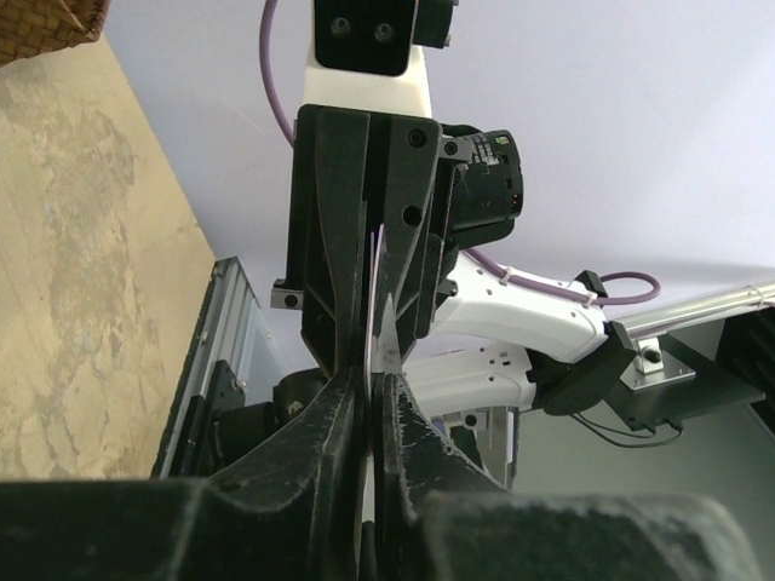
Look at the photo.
How far should I advance the hand so its fingertips are level with the brown woven basket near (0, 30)?
Answer:
260 millimeters.
Gripper needs to go left or right to reach the brown woven basket?
Answer:
Left.
